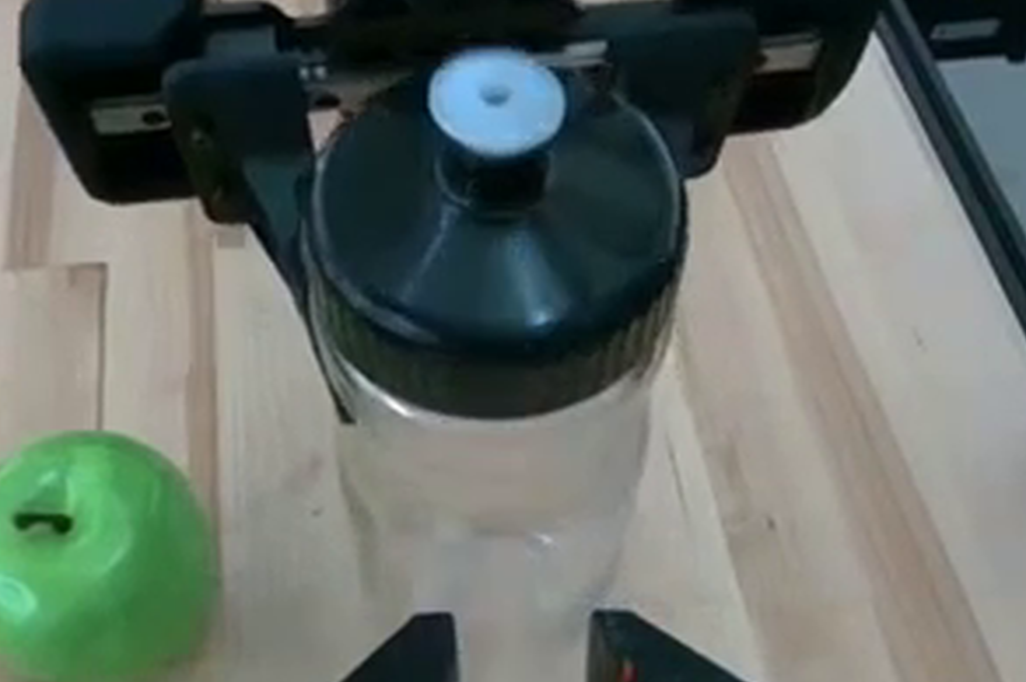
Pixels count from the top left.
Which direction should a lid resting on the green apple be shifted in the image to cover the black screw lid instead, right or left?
right
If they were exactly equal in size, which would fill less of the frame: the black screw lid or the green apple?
the green apple
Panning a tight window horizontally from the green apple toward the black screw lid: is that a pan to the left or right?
right
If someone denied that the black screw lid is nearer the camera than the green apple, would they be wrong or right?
wrong
